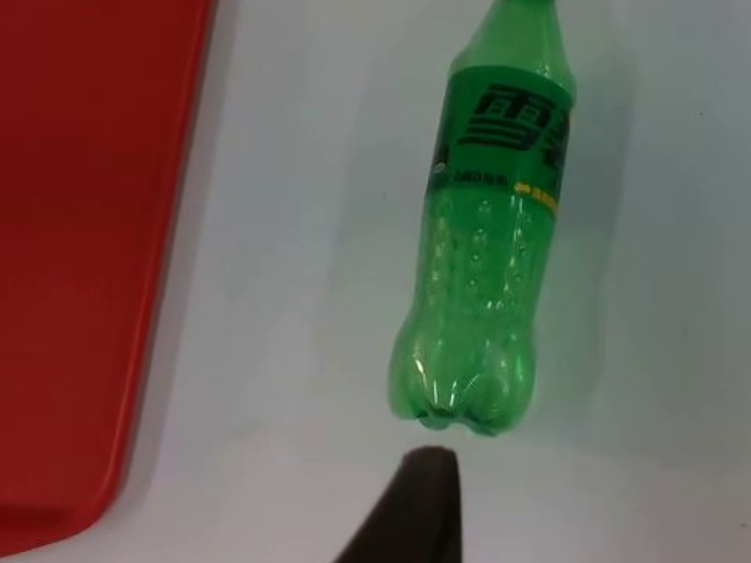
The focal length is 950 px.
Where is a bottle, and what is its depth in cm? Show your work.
Pixel: (464, 355)
Endpoints: (431, 170), (558, 196)
Size in the image = sqrt((558 - 431)**2 + (196 - 170)**2) = 130 px
Real size ~ 5.8 cm
Distance from the camera = focal length * real size / size in the image = 950 * 5.8 / 130 = 42.4 cm
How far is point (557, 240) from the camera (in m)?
0.464
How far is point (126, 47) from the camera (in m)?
0.510
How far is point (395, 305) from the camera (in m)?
0.458
